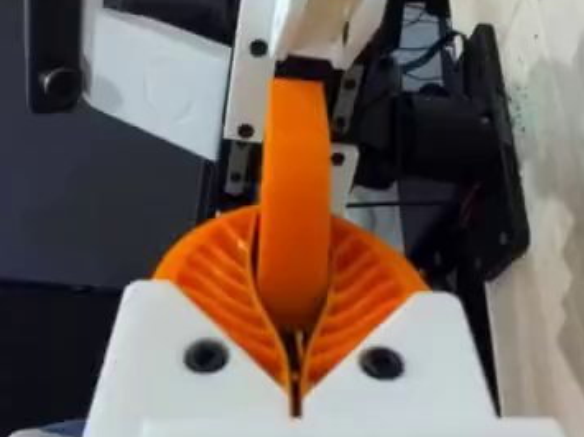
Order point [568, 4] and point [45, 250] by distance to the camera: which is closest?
Point [568, 4].
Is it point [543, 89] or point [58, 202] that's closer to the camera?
Point [543, 89].
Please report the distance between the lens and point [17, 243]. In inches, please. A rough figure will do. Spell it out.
Seventy-two inches.
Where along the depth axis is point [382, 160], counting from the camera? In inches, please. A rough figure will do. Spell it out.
Sixteen inches.
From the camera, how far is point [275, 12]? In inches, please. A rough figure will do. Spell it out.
Ten inches.
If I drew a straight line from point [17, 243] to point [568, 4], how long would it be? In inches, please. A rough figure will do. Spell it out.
Seventy-one inches.
